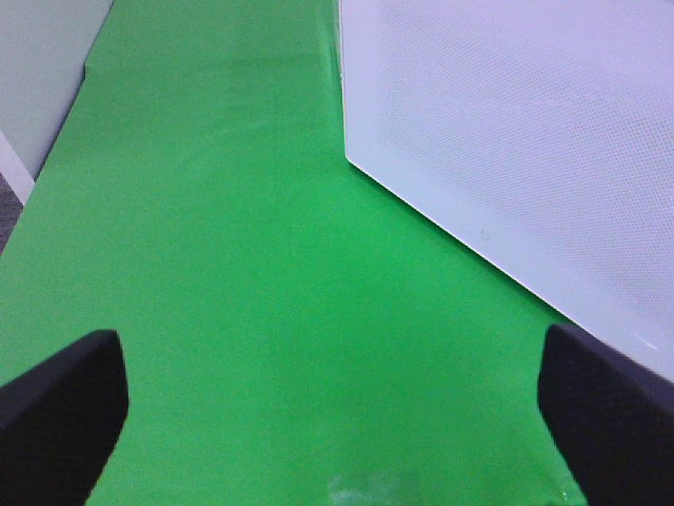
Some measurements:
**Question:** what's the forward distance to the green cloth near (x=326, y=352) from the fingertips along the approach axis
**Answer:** 9.7 in

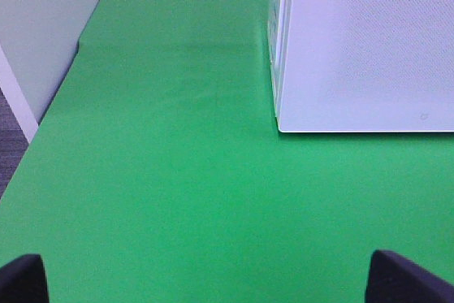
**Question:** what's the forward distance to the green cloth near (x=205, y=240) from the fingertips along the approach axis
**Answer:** 11.0 in

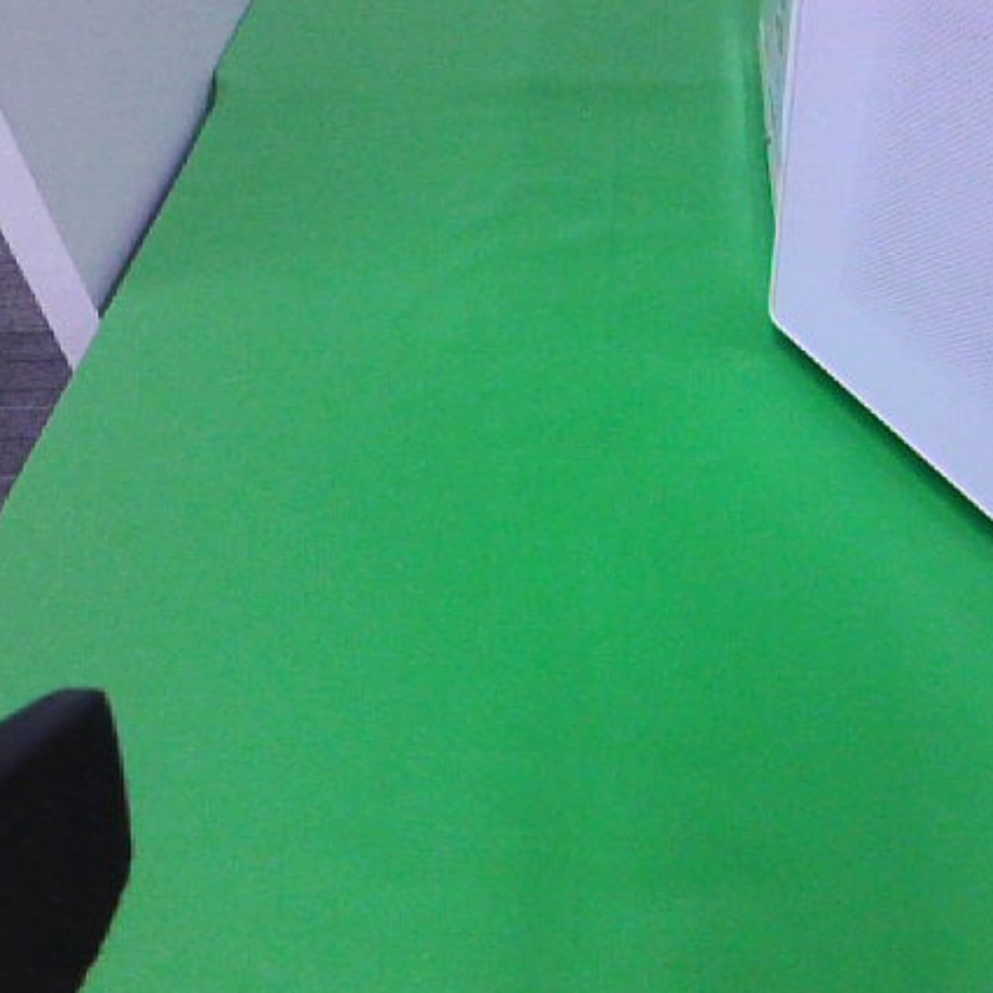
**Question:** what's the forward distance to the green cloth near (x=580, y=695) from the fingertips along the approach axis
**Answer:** 10.3 in

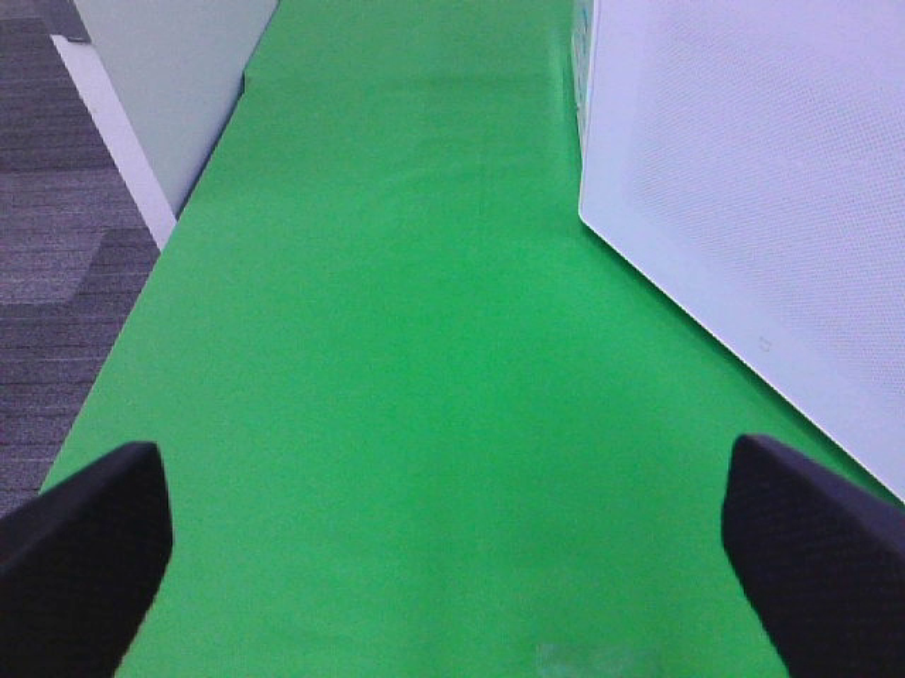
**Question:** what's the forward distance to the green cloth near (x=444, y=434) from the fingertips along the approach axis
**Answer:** 10.7 in

